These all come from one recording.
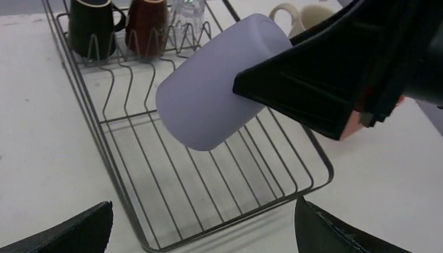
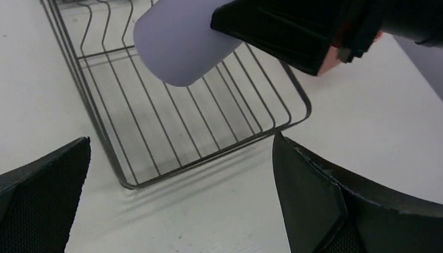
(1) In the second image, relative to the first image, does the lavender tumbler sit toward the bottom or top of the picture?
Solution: top
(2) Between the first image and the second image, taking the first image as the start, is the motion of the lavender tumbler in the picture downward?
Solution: no
